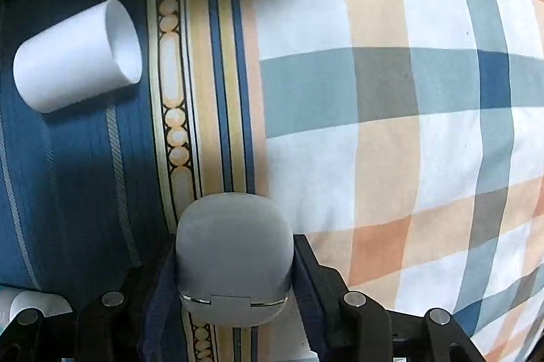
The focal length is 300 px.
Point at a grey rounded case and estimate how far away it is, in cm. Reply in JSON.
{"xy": [233, 263], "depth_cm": 10.2}
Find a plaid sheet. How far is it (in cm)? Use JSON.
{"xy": [427, 80], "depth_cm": 10.5}
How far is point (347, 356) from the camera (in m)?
0.061
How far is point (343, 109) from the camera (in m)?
0.109
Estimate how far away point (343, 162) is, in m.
0.113
